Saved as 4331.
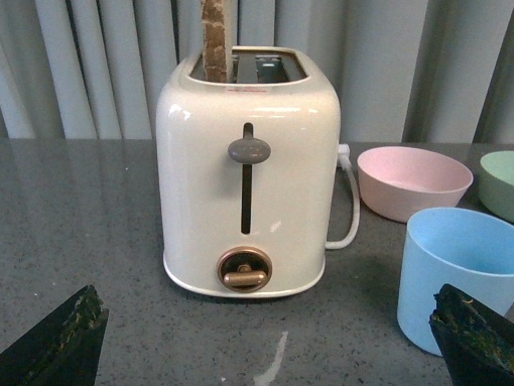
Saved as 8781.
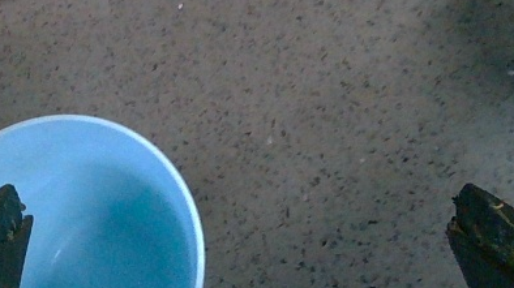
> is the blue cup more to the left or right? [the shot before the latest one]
right
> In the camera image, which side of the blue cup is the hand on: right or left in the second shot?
right
